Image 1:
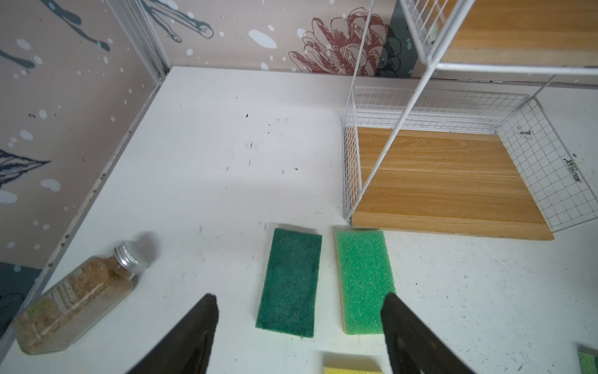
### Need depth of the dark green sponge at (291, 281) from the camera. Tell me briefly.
I'd say 26.8cm.

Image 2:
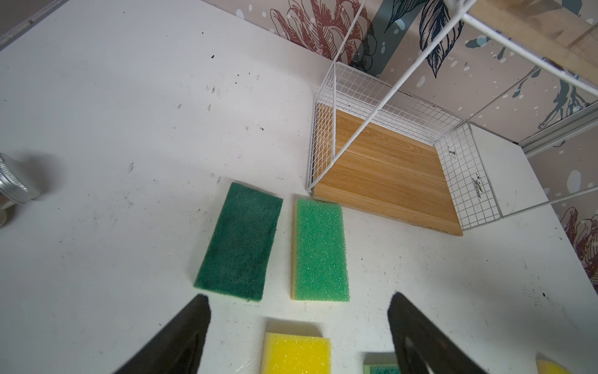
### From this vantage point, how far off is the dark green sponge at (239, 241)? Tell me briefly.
About 23.5cm from the camera.

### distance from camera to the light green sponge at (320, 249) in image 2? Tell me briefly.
I'd estimate 26.5cm.

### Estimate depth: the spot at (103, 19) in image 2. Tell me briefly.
The depth is 33.1cm.

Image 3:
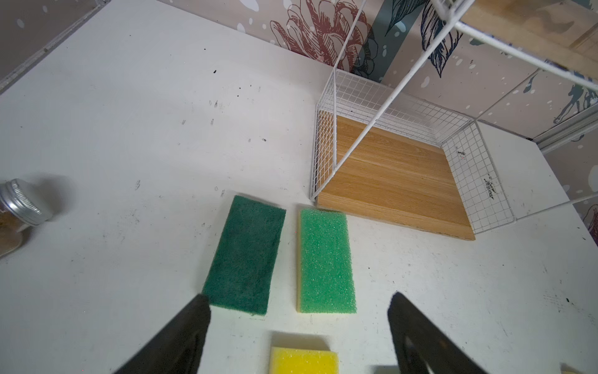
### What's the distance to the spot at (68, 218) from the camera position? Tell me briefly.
It's 22.3cm away.

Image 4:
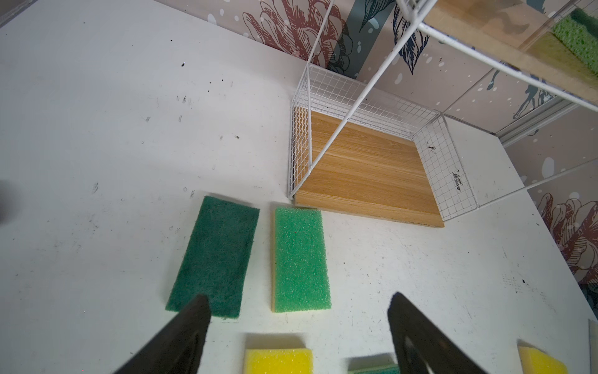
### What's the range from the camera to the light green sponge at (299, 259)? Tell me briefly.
That's 26.0cm.

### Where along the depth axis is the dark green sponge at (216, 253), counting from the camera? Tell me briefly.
Depth: 22.9cm.

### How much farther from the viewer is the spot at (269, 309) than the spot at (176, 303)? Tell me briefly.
Around 4.3cm deeper.

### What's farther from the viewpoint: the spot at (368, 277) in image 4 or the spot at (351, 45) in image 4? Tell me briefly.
The farther one is the spot at (351, 45) in image 4.

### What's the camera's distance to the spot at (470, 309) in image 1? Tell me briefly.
Around 27.2cm.

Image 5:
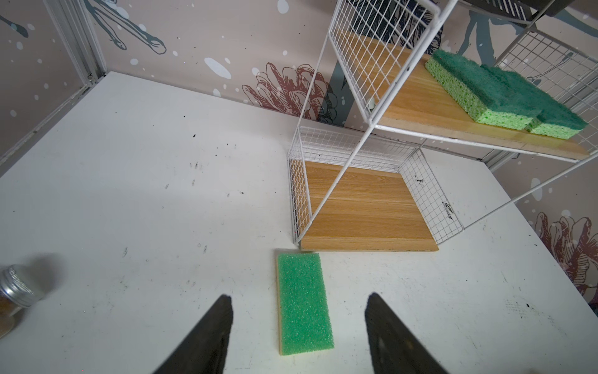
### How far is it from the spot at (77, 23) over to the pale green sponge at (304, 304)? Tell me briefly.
Straight line: 65.4cm.

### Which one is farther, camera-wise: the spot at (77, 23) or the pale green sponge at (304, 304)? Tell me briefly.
The spot at (77, 23) is deeper.

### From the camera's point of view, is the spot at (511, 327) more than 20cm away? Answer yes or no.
yes

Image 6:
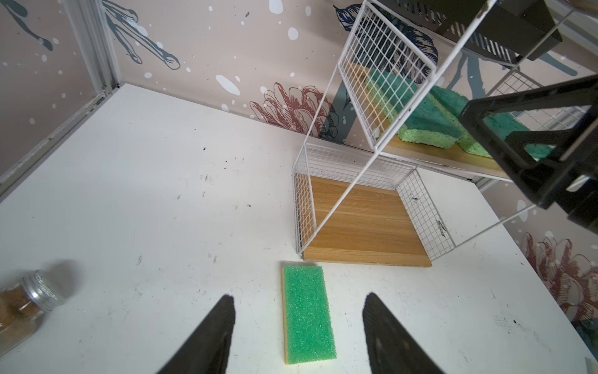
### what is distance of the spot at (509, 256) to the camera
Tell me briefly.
It's roughly 57.4cm from the lens.

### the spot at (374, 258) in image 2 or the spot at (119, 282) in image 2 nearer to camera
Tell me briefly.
The spot at (119, 282) in image 2 is in front.

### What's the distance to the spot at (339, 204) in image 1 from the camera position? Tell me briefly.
Depth: 34.3cm.

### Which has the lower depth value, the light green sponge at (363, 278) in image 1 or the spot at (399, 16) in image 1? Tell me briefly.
Should be the light green sponge at (363, 278) in image 1.

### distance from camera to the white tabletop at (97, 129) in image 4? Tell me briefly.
Roughly 26.6cm from the viewpoint.

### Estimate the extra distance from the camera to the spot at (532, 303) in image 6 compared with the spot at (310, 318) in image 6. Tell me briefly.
Something like 19.5cm.

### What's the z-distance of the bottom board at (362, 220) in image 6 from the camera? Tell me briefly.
Maybe 45.8cm.

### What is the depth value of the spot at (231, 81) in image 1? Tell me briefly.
49.2cm, roughly.

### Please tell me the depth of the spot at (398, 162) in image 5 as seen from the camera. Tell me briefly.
58.6cm.

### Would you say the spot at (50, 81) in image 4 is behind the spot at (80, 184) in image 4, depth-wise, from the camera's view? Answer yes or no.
yes

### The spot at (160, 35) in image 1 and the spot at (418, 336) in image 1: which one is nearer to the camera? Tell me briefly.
Looks like the spot at (418, 336) in image 1.

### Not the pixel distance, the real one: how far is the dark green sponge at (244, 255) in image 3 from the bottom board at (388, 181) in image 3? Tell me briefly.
I get 26.2cm.

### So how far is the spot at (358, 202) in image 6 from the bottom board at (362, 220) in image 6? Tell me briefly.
My estimate is 4.4cm.

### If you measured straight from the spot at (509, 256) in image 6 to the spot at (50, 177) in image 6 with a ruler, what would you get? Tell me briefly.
It comes to 101.0cm.

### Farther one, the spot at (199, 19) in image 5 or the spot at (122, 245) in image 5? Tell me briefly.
The spot at (199, 19) in image 5 is the farther one.

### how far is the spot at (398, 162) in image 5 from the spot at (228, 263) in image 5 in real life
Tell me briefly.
Somewhere around 49.9cm.

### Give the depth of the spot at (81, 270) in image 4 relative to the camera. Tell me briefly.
That's 20.3cm.

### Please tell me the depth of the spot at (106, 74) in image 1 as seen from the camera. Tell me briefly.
Close to 42.3cm.

